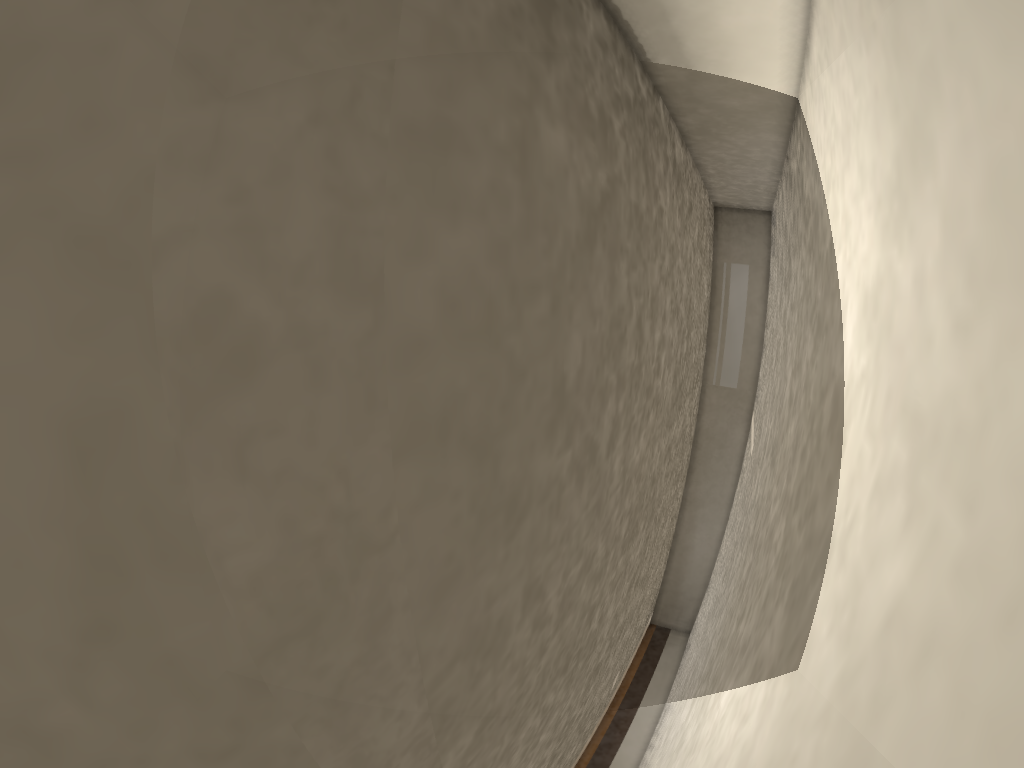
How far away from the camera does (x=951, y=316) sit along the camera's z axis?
0.382ft

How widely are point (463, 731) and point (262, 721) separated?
1.011ft

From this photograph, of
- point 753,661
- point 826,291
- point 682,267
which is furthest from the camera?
point 682,267

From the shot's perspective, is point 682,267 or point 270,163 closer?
point 270,163

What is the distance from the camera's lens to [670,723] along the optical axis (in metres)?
0.985

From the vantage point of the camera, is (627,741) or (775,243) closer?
(775,243)

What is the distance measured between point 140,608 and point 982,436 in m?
0.336

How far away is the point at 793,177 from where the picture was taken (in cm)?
73.1

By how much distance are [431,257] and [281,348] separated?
0.108 meters

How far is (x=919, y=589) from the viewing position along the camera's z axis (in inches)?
4.08

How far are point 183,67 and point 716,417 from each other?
7.075ft

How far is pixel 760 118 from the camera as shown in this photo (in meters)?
0.675

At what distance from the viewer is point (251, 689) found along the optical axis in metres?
0.155

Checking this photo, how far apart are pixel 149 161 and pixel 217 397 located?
97 millimetres

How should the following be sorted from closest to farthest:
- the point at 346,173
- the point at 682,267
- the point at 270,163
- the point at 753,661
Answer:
the point at 270,163
the point at 346,173
the point at 753,661
the point at 682,267

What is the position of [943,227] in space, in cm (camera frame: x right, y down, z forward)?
(21.0, -7.6, 11.8)

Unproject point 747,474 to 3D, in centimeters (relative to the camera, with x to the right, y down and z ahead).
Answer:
(87.8, 33.7, 138.7)

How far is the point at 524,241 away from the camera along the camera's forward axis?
32.6 cm

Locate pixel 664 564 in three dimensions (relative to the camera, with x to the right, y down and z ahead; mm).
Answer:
(836, 989, 2074)

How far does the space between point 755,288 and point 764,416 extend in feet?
2.759

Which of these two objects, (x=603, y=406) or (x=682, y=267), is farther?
(x=682, y=267)

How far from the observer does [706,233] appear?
4.820 feet

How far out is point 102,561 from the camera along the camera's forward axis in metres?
0.097
